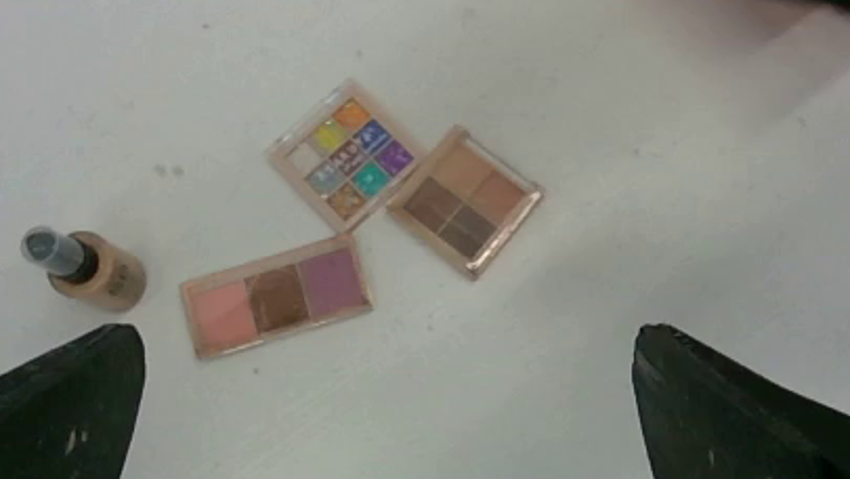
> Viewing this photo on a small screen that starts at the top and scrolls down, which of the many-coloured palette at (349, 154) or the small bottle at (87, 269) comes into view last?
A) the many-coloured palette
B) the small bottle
B
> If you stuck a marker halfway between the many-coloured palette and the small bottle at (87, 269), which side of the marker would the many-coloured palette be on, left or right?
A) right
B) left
A
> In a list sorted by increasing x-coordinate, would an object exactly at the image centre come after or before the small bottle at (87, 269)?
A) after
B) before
A
